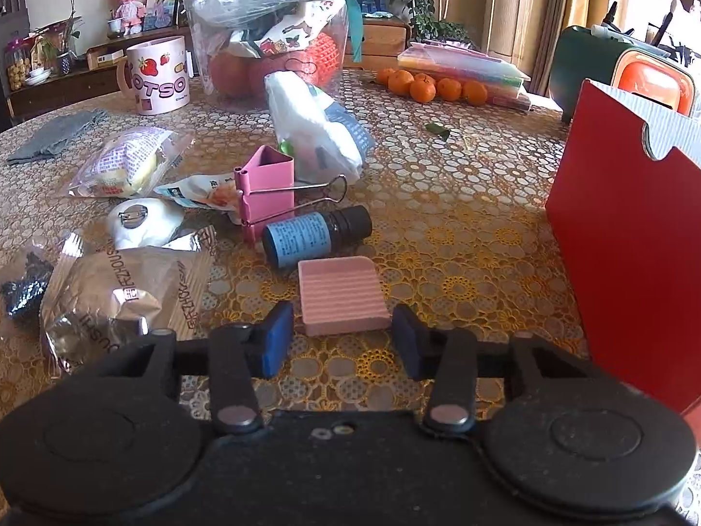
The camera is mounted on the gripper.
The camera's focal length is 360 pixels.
[request] Which of the strawberry mug at [151, 69] or the small packet at [132, 159] could a straight wire from the camera reach using the shorter length?
[reply] the small packet
[request] If both were moved onto an empty tray, which would take up more of its surface, the pink block at [342, 299] or the strawberry mug at [151, 69]?
[reply] the strawberry mug
[request] Of the small packet at [132, 159] and the pink block at [342, 299], how many sit further left in the photo than the pink block at [342, 299]: one or none?
[reply] one
[request] In photo terms, if a rope tied to the small packet at [132, 159] is pulled rightwards, does the small packet at [132, 159] move toward the centre or away from the centre?
[reply] toward the centre
[request] Suppose the strawberry mug at [151, 69] and the pink block at [342, 299] swapped spots. In the image, which side of the pink block at [342, 299] would the strawberry mug at [151, 69] then be on: left or right?
[reply] right
[request] Claim one: the strawberry mug at [151, 69] is bigger than the pink block at [342, 299]. Claim two: the pink block at [342, 299] is bigger than the strawberry mug at [151, 69]. Which claim is false, claim two or claim one?
[reply] claim two
